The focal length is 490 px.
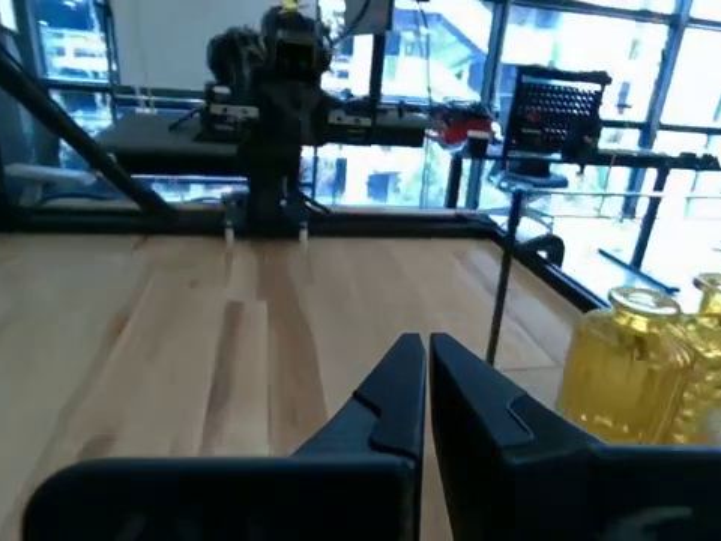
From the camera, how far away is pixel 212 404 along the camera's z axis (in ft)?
1.22

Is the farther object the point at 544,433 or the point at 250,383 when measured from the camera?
the point at 250,383

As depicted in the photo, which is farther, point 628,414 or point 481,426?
point 628,414

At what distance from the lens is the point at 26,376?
0.39 metres

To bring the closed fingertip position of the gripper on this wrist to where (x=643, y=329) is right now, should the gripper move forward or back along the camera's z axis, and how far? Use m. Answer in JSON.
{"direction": "forward", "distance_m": 0.152}

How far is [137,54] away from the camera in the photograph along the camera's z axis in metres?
2.49

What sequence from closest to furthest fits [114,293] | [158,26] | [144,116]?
[114,293], [144,116], [158,26]

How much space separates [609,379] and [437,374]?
229 millimetres

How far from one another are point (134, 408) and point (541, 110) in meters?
2.41

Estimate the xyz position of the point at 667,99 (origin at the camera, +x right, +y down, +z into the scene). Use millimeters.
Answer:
(2630, -1461, 4053)

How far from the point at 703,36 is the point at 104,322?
4.98 meters

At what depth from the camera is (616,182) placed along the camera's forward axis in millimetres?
3677

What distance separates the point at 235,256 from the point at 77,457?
0.37 m

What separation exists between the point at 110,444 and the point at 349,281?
1.099 ft

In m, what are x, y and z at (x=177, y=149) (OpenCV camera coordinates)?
(-0.382, -0.253, 1.037)

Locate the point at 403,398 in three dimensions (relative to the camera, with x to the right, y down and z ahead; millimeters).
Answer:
(6, 19, 72)

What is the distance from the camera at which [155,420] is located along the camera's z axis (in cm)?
35.2

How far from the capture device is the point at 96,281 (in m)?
0.56

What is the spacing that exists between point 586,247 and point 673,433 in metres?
3.69

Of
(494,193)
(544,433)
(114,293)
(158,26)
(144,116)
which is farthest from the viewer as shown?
(494,193)

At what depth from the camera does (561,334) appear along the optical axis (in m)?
0.51

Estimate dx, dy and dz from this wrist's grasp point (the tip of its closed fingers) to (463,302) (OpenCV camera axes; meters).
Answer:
(0.107, 0.019, 0.466)

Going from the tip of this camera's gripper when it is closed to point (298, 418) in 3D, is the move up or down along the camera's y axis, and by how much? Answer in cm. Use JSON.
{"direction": "down", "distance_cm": 9.1}

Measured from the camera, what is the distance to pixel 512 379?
1.413 ft

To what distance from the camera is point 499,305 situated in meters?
0.33

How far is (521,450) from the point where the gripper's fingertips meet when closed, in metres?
0.05

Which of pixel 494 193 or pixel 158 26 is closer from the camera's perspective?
pixel 158 26
